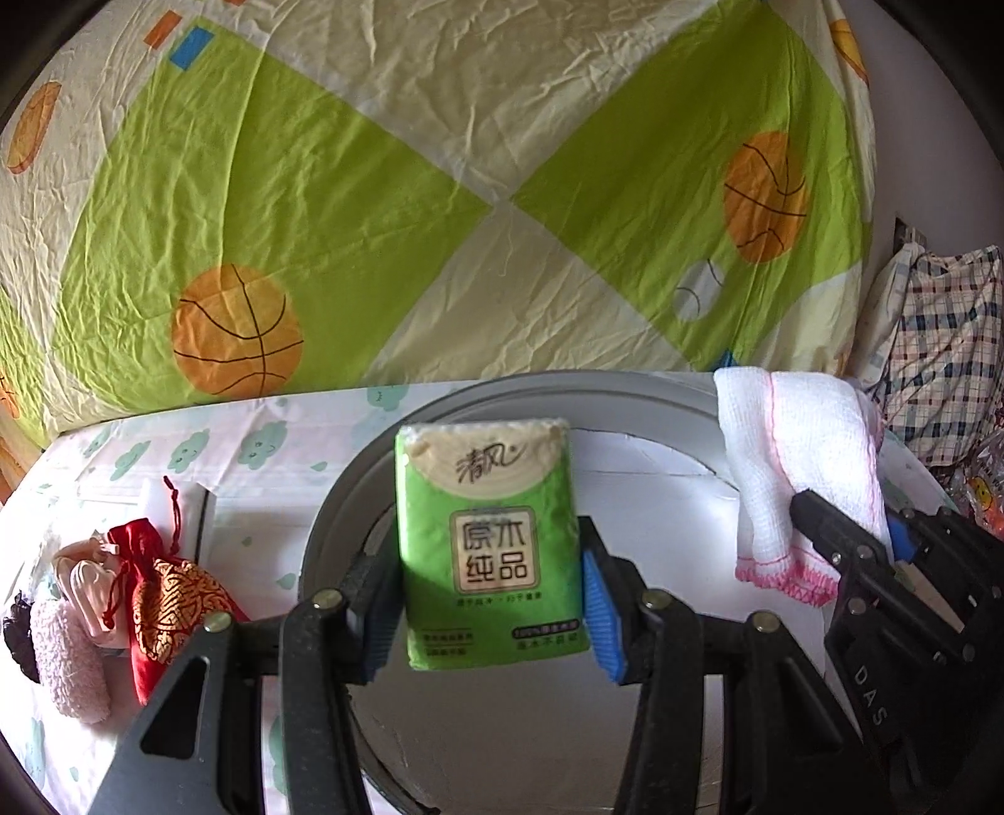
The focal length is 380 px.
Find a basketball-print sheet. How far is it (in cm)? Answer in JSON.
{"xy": [245, 199], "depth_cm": 21.4}
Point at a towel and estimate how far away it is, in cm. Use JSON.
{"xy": [796, 431], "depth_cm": 12.0}
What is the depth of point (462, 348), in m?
0.359
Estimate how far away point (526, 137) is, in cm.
22.9
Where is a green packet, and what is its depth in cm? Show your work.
Position in the image: (486, 502)
Endpoints: (400, 549), (577, 535)
Span in pixels = sqrt((577 - 400)**2 + (549 - 535)**2) = 178 px
Actual span ~ 4.6 cm
Depth = focal length * actual span / span in pixels = 380 * 4.6 / 178 = 9.8 cm
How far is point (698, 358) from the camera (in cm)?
38.2
